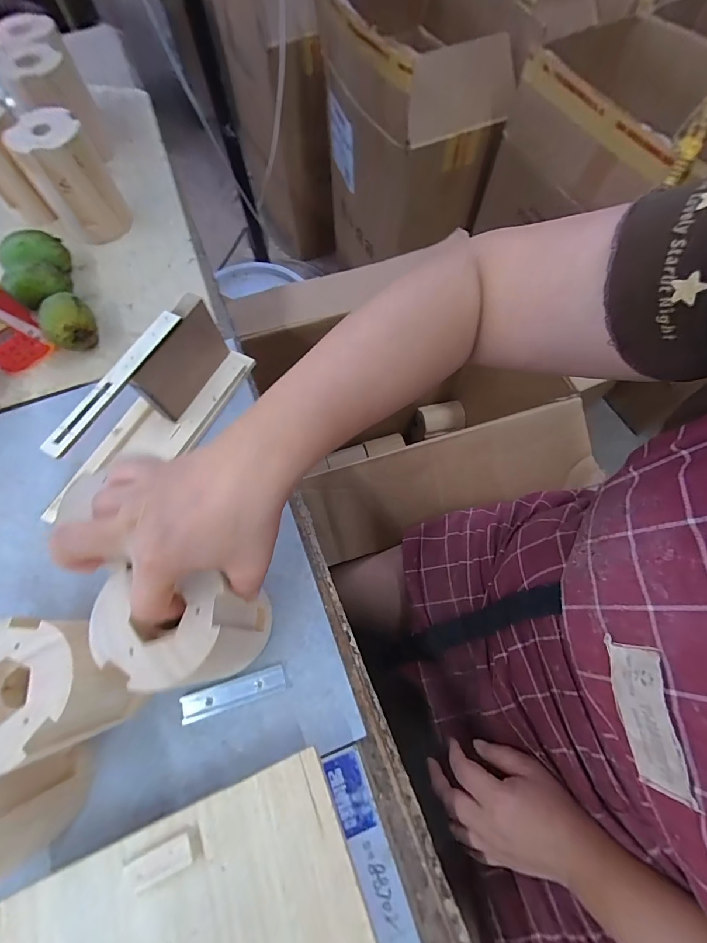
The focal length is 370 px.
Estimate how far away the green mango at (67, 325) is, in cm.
39.7
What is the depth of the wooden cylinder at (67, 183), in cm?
44.3
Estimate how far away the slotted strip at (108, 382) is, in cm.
30.0
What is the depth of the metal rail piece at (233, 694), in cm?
28.7
